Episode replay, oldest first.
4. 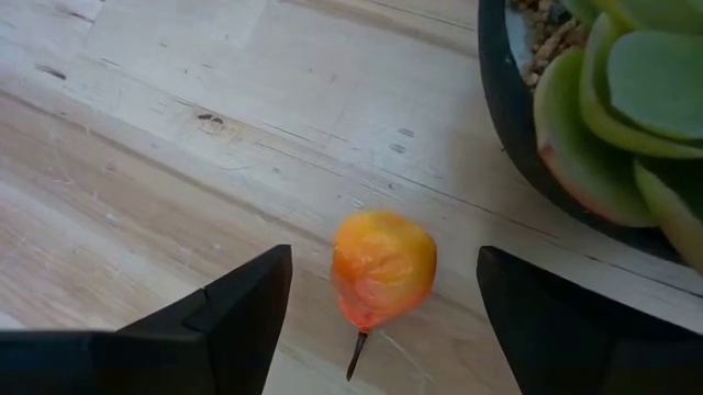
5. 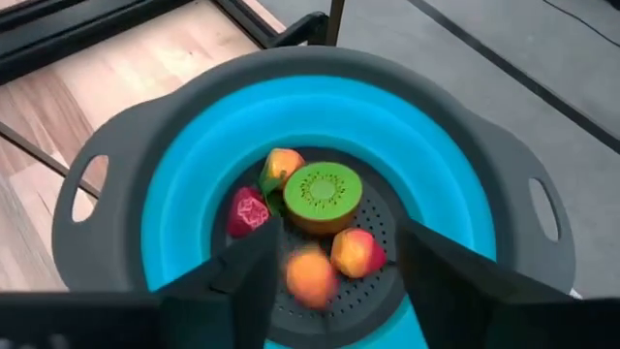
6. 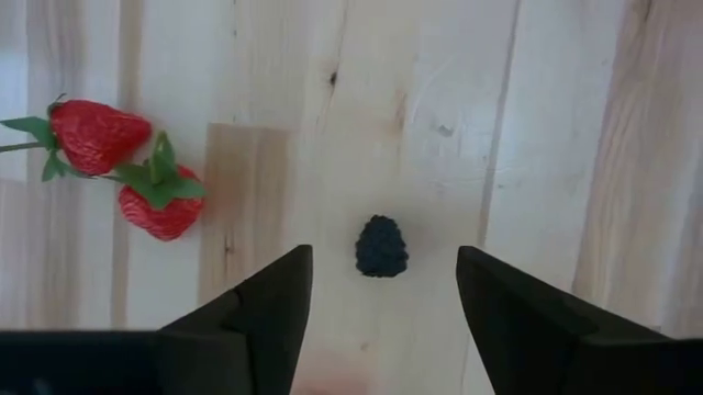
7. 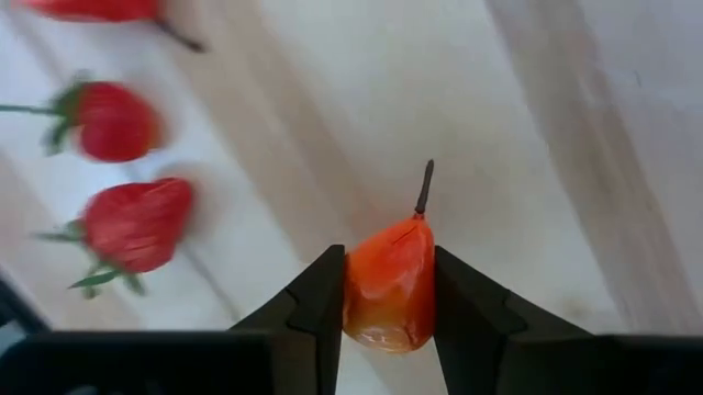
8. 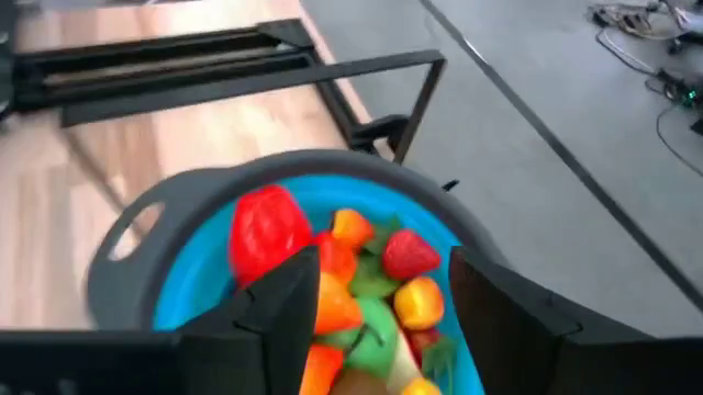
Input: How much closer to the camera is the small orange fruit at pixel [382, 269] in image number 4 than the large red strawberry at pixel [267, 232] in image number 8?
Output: 0.111 meters.
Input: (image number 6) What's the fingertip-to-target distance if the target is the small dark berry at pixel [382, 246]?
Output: 0.042 meters.
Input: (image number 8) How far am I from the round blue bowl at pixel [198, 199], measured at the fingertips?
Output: 0.131 meters.
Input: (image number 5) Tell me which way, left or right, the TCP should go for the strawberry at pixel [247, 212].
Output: Left.
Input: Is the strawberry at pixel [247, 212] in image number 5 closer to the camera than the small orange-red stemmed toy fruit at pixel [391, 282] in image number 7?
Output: No.
